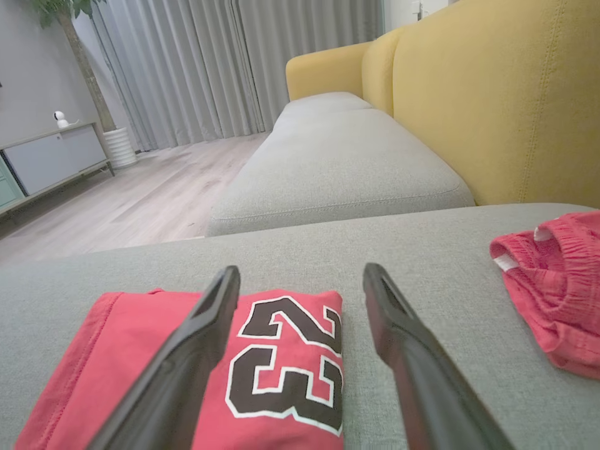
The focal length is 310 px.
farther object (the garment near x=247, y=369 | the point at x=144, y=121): The point at x=144, y=121.
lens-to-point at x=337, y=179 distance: 0.654 m.
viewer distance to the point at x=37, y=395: 0.228 m.
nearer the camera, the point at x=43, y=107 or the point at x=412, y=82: The point at x=412, y=82.
